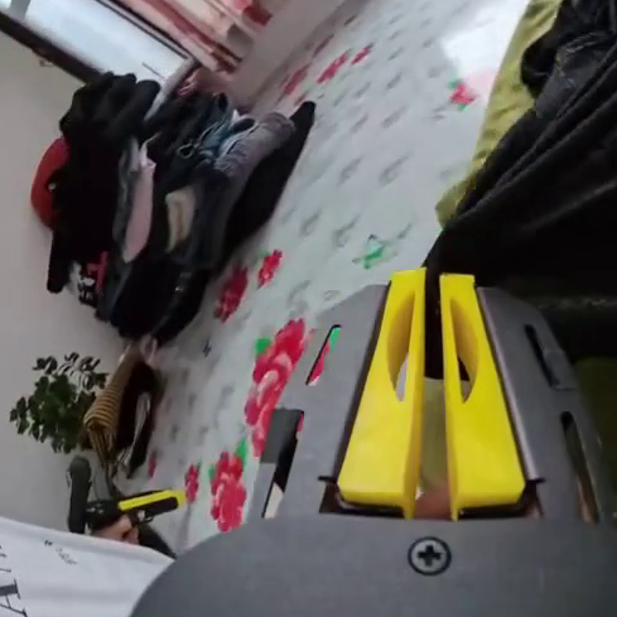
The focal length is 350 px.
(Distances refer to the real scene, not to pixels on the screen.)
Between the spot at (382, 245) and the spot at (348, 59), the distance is 0.86 m.
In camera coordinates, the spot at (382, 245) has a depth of 0.45 m.
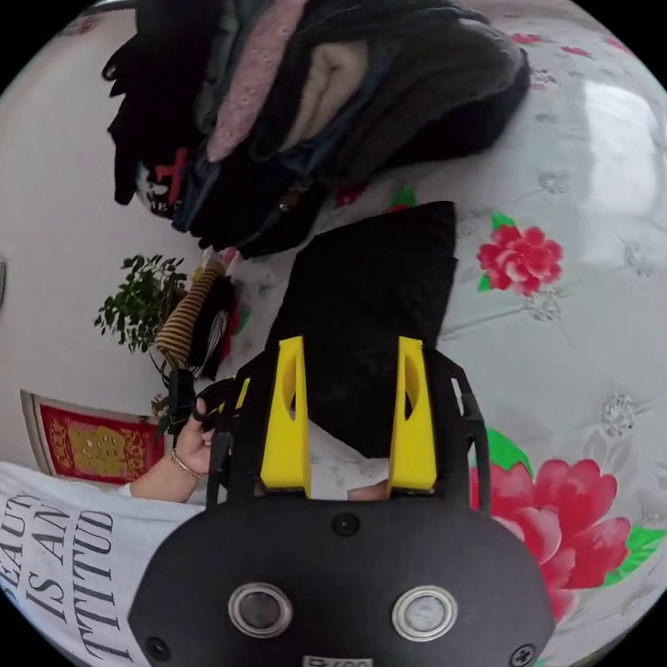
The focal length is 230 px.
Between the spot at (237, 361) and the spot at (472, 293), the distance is 0.52 m.
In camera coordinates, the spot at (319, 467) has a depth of 0.28 m.
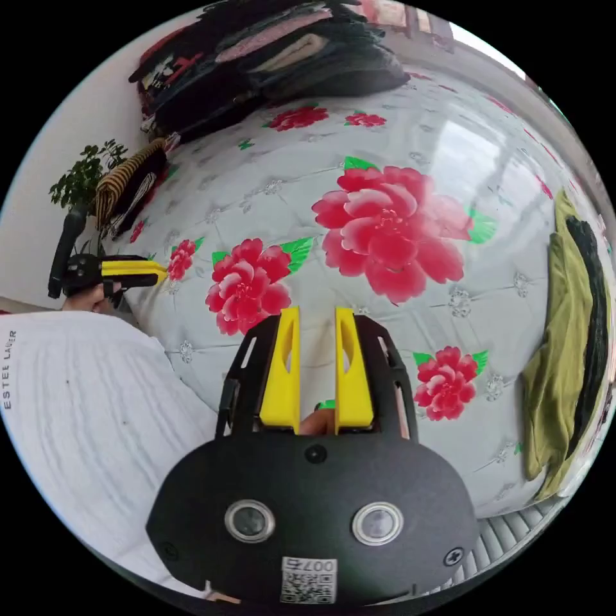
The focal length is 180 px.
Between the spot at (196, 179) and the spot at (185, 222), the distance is 0.15 m.
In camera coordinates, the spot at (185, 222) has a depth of 0.30 m.
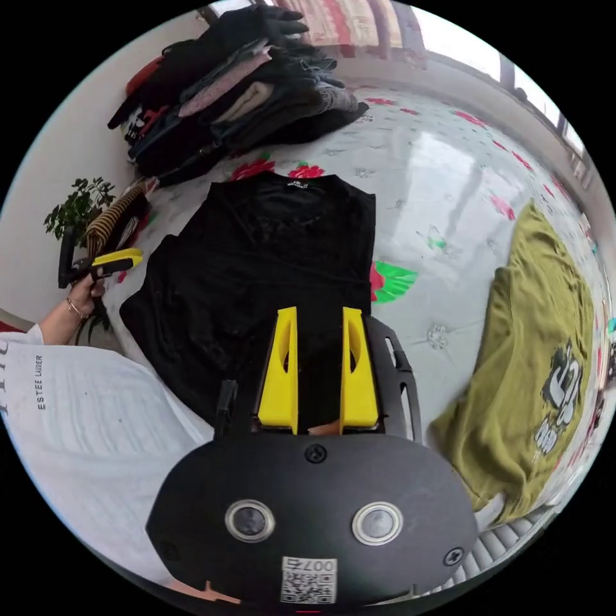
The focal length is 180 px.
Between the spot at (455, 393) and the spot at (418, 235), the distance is 0.26 m.
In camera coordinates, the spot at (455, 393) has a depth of 0.19 m.
